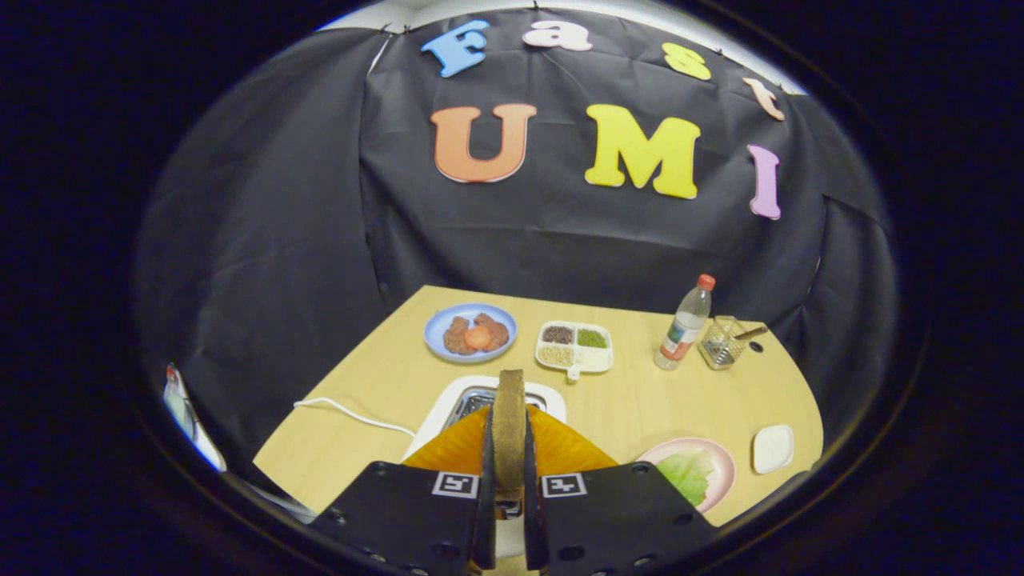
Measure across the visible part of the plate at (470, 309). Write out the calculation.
True size ~ 20.4 cm
Edge pixels: (424, 332), (517, 332)
Apparent size = 517 - 424 = 93 px
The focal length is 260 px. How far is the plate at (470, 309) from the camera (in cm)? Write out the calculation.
Depth = focal length * true size / apparent size = 260 * 20.4 / 93 = 57.0 cm
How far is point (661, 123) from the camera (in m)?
0.511
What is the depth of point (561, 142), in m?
0.609
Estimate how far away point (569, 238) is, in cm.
73.3
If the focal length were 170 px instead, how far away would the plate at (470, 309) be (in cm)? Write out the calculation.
Depth = focal length * true size / apparent size = 170 * 20.4 / 93 = 37.3 cm
